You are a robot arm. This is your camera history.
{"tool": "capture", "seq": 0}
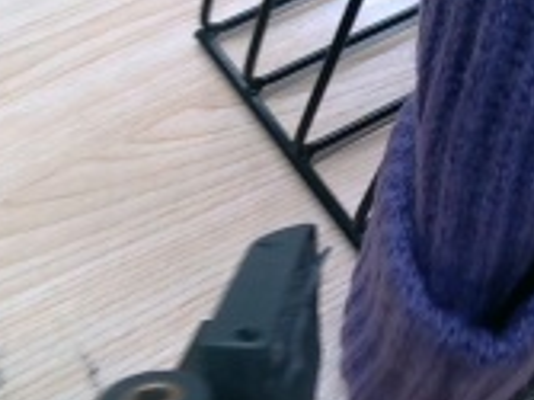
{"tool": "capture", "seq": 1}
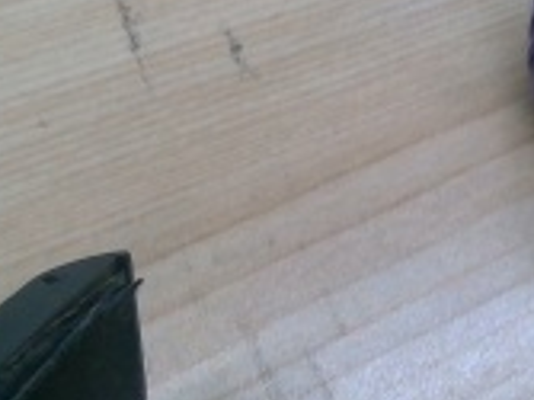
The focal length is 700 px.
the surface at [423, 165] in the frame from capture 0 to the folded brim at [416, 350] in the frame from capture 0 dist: 0.033m
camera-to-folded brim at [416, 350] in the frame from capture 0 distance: 0.118m
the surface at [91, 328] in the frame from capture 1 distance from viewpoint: 0.083m
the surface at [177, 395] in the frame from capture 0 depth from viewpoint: 0.070m
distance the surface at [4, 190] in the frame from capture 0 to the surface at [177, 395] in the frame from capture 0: 0.166m
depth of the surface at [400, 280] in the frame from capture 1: 0.133m
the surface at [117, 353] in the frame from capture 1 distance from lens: 0.089m
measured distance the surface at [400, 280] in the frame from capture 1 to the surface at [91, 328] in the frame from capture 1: 0.069m
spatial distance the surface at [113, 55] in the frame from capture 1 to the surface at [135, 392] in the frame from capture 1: 0.096m
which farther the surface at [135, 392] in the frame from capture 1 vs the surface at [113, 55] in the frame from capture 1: the surface at [113, 55] in the frame from capture 1
